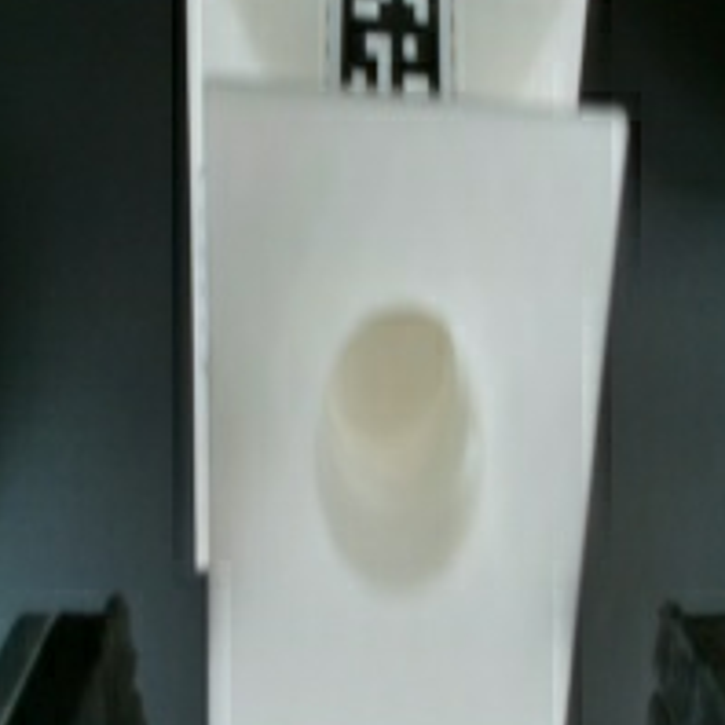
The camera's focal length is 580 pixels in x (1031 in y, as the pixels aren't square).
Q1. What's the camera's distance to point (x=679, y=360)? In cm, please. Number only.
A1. 15.1

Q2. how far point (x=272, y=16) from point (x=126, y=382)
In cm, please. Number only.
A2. 6.9

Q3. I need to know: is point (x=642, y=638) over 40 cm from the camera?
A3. no

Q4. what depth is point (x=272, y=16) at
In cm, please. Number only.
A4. 11.2

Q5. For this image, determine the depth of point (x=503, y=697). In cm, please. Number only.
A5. 8.9

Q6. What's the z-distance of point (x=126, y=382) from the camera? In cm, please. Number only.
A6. 14.7

